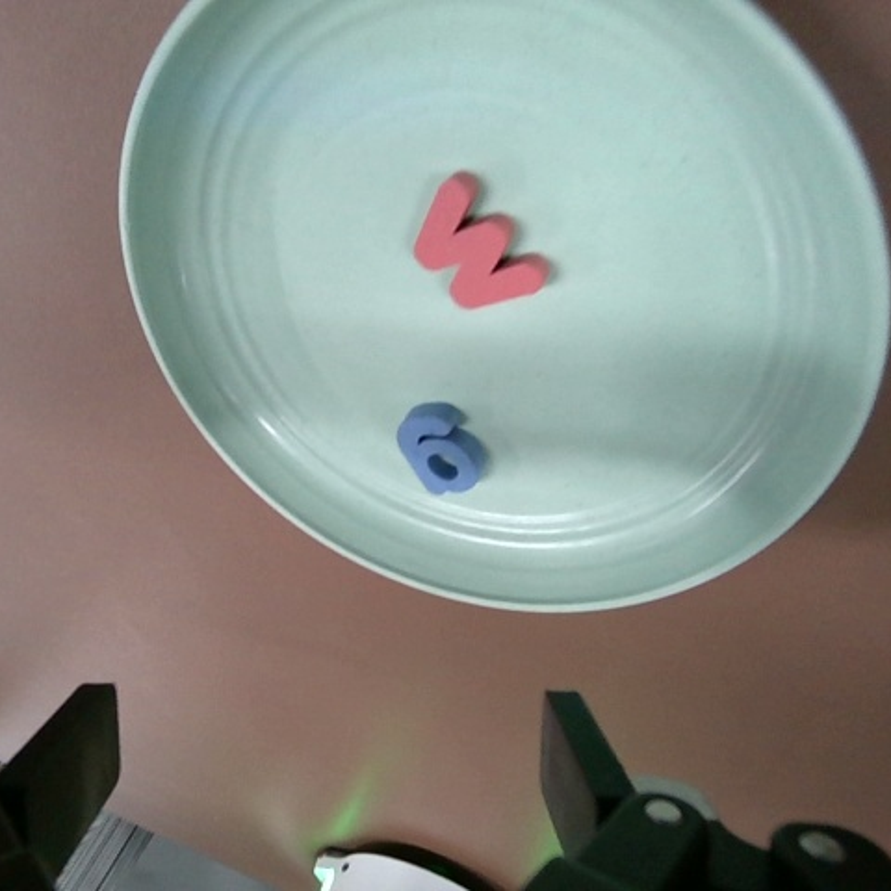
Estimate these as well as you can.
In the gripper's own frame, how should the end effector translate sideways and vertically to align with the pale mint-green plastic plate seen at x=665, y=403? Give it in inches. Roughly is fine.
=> To line the gripper up with the pale mint-green plastic plate seen at x=665, y=403 in its own frame, it should move 4 in right and 3 in up.
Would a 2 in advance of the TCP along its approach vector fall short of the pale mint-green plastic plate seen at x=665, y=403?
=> no
